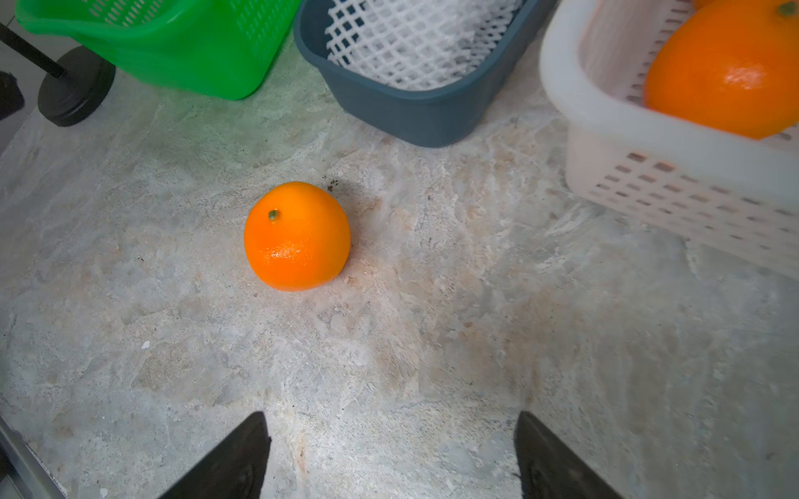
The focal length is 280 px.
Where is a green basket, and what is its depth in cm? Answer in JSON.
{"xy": [198, 45], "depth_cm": 24.2}
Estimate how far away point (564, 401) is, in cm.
17.2
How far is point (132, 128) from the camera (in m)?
0.353
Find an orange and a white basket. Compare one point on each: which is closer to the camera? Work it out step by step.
Orange: at (298, 226), depth ≈ 18.6 cm
White basket: at (642, 151), depth ≈ 9.9 cm
Comparison: 9.9 < 18.6
Answer: white basket
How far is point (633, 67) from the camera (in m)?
0.201
